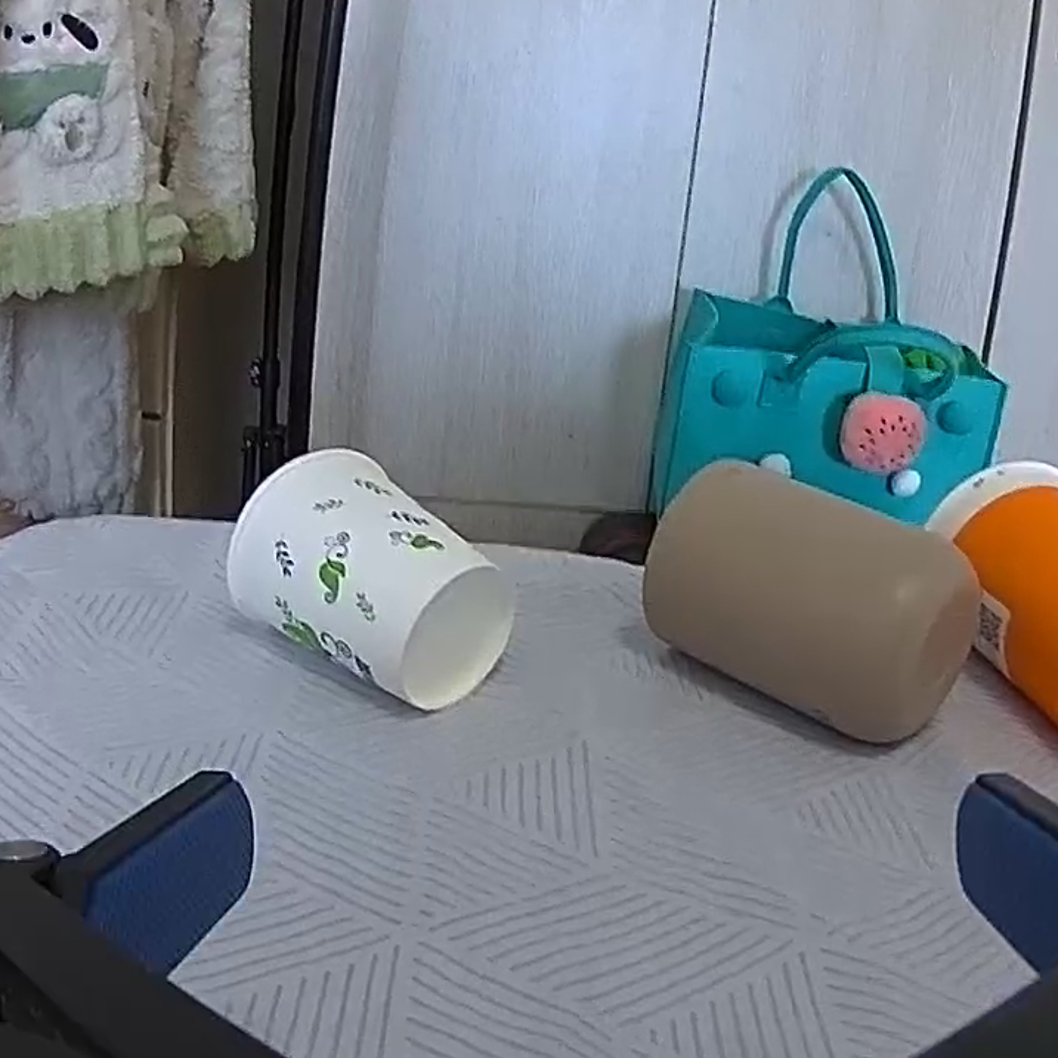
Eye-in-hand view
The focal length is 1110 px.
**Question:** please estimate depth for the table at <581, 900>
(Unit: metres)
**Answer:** It's roughly 0.274 metres from the lens.

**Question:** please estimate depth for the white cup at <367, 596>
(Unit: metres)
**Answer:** It's roughly 0.338 metres from the lens.

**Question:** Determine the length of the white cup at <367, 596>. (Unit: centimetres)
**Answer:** 10.0 centimetres or so.

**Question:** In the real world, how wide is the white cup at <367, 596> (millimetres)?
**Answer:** Around 60 millimetres, I'd say.

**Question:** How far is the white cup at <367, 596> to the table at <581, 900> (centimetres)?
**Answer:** I'd say 11.9 centimetres.

